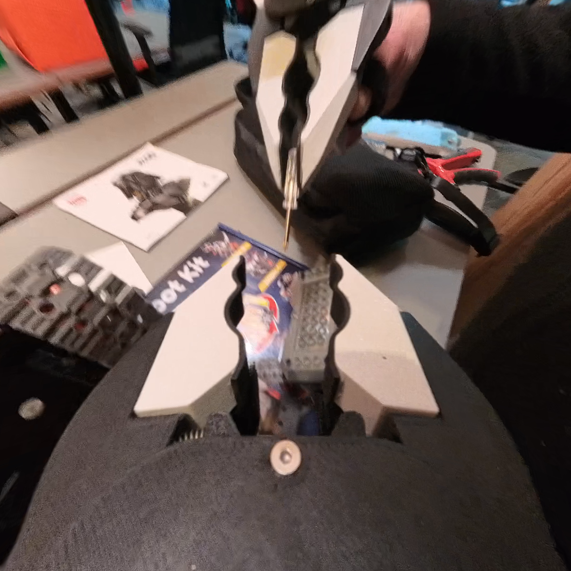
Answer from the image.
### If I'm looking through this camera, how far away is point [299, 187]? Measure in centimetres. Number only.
15.0

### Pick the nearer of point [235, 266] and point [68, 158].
point [235, 266]

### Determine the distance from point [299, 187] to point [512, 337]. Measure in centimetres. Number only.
17.9

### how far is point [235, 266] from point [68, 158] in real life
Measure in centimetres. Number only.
52.4

